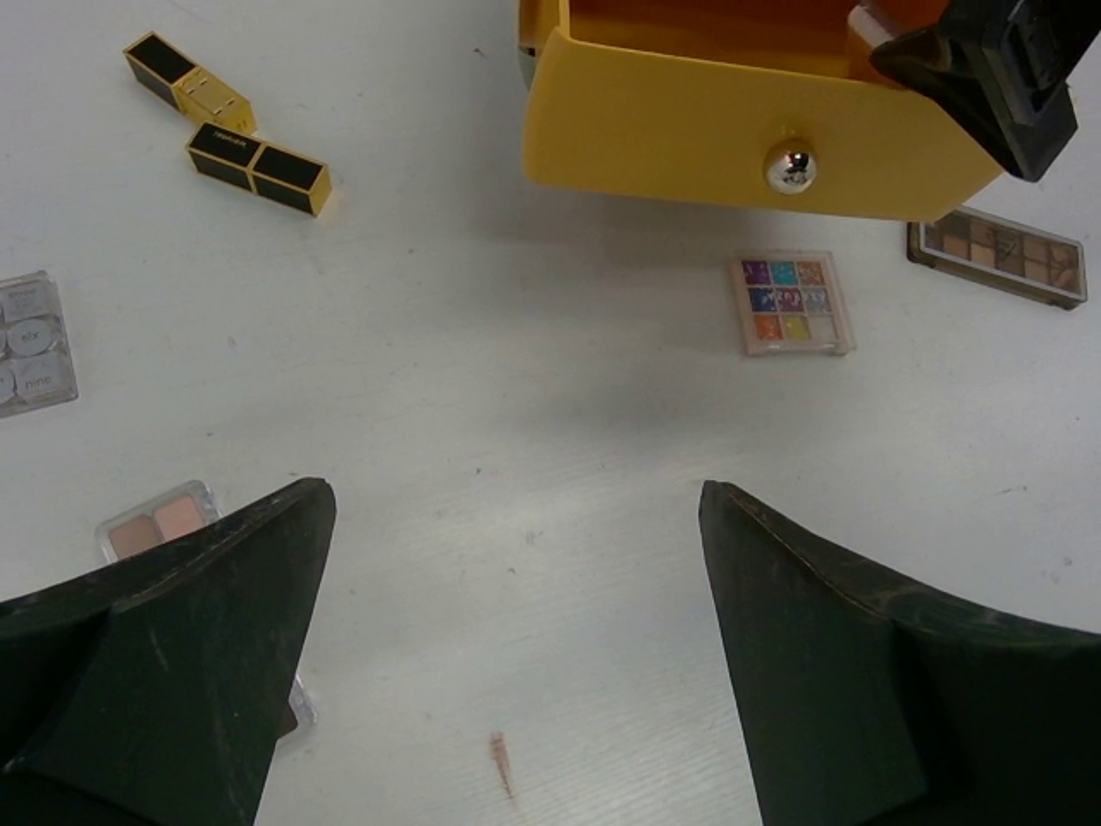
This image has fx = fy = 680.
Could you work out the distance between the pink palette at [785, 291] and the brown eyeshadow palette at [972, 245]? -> 0.155 m.
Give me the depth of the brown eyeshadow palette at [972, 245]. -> 0.466 m.
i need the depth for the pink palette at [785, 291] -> 0.430 m.
